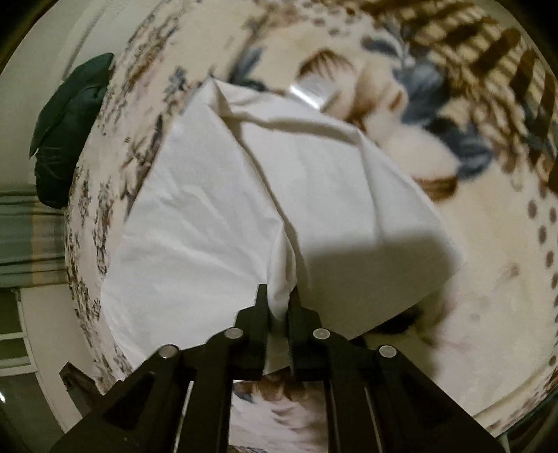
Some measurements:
* **depth of the spot at (339, 352):** 0.067 metres.
* **dist the spot at (136, 185) to the spot at (222, 218):** 0.207 metres.
* **dist the spot at (261, 291) to the spot at (155, 146):** 0.245 metres.
* **the spot at (222, 218) camera distance:** 0.154 metres.
* **distance camera to the spot at (368, 158):** 0.109 metres.
* **depth order the spot at (261, 291) vs the spot at (155, 146) - farther:** The spot at (155, 146).
